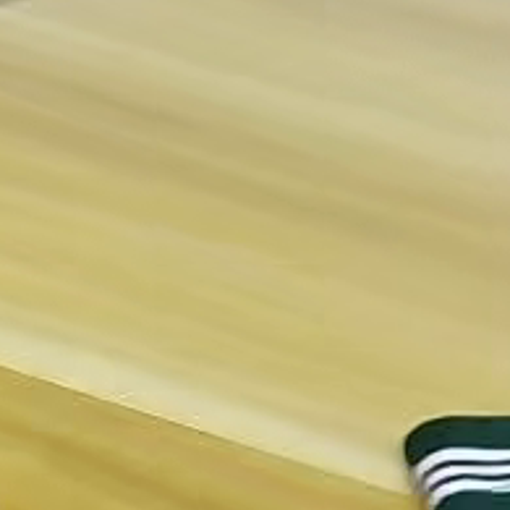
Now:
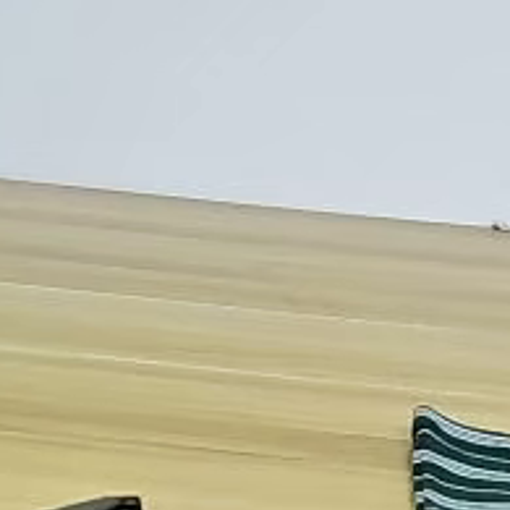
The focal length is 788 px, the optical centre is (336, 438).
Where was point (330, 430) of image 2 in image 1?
out of view
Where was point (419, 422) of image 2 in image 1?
out of view
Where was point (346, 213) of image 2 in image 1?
out of view
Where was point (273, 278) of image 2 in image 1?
out of view
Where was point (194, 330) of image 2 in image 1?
out of view
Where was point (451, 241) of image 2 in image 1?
out of view
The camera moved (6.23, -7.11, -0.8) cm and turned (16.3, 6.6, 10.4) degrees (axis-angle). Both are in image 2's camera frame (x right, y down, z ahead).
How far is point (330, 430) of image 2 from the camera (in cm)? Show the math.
Same point in image 1: out of view, so can't triangulate
Depth by eye: about 39.5 cm
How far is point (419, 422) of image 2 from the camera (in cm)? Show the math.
Same point in image 1: out of view, so can't triangulate
Depth by eye: about 39.0 cm
